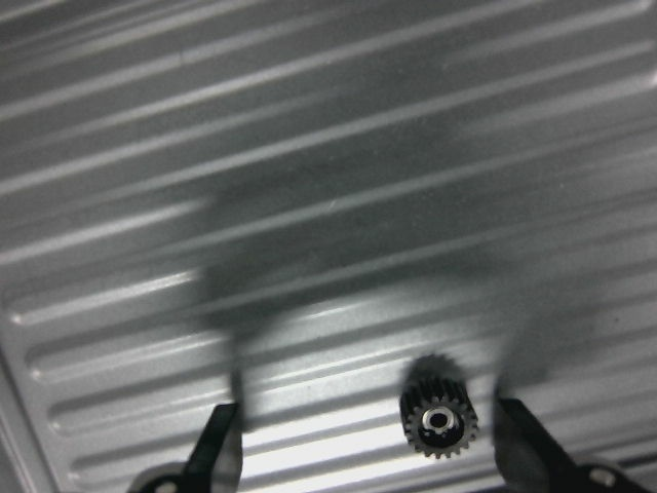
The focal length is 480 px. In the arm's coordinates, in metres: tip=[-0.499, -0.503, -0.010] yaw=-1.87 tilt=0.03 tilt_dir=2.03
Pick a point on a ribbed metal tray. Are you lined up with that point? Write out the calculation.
Ribbed metal tray: pixel (309, 155)
Spot straight below the gripper: (365, 418)
Error right in the image ≈ -0.016 m
Error up in the image ≈ 0.086 m
Image right, in the arm's axes = (cos(yaw), sin(yaw)) = (cos(-1.87), sin(-1.87)) = (-0.295, -0.956)
Image up, in the arm's axes = (-sin(yaw), cos(yaw)) = (0.956, -0.295)
Move = error right × image right + error up × image up = -0.016 × (-0.295, -0.956) + 0.086 × (0.956, -0.295) = (0.087, -0.010) m
Goal = tip + move = (-0.499, -0.503) + (0.087, -0.010) = (-0.412, -0.513) m
Length of the move = √(0.087² + (-0.010)²) = 0.088 m
Lined up (within 0.02 m)? 0.088 ≥ 0.02, so no
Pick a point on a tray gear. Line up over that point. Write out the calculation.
Tray gear: pixel (439, 419)
Spot straight below the gripper: (365, 418)
Error right in the image ≈ 0.020 m
Error up in the image ≈ 0.008 m
Image right, in the arm's axes = (cos(yaw), sin(yaw)) = (cos(-1.87), sin(-1.87)) = (-0.295, -0.956)
Image up, in the arm's axes = (-sin(yaw), cos(yaw)) = (0.956, -0.295)
Move = error right × image right + error up × image up = 0.020 × (-0.295, -0.956) + 0.008 × (0.956, -0.295) = (0.002, -0.021) m
Goal = tip + move = (-0.499, -0.503) + (0.002, -0.021) = (-0.497, -0.524) m
Length of the move = √(0.002² + (-0.021)²) = 0.021 m
Lined up already (within 0.02 m)? 0.021 ≥ 0.02, so no
